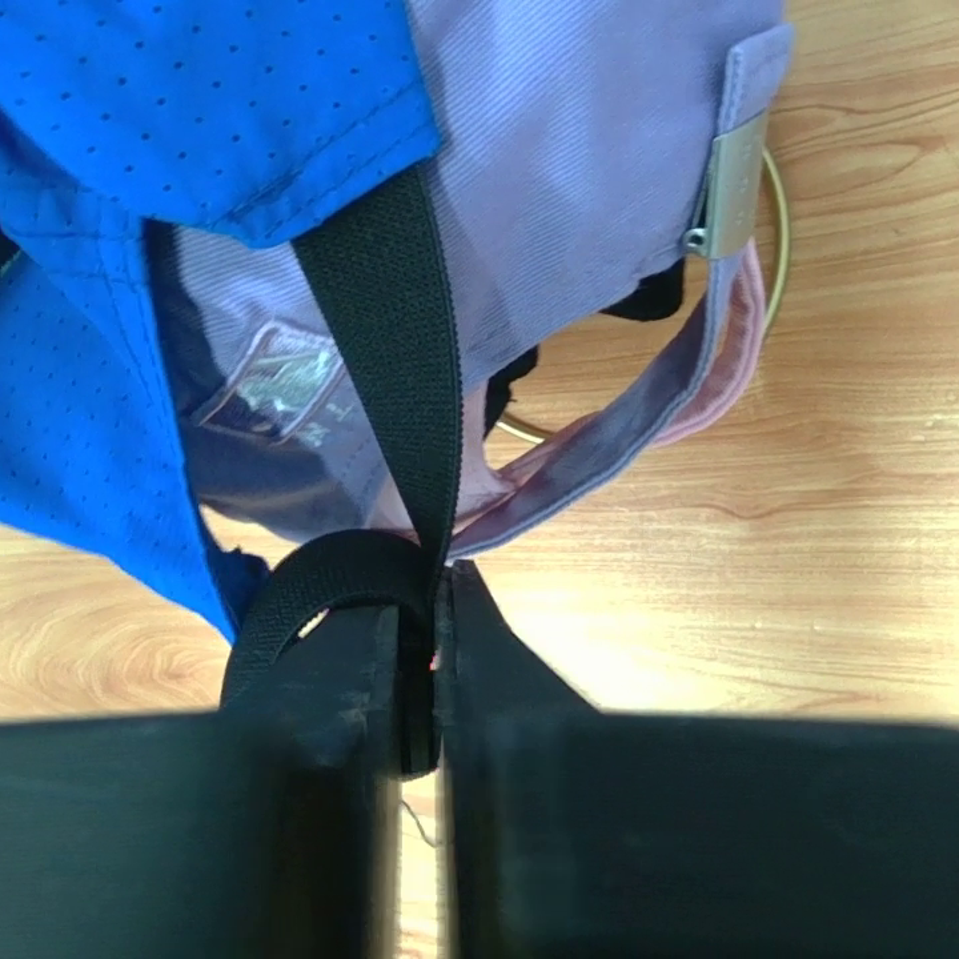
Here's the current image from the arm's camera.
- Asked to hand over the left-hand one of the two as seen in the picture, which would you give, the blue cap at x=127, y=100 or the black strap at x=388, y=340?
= the blue cap
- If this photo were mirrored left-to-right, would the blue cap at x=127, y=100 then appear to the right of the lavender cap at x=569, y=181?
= yes
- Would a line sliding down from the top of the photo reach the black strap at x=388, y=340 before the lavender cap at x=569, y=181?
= no
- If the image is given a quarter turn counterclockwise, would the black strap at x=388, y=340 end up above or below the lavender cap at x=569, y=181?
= below
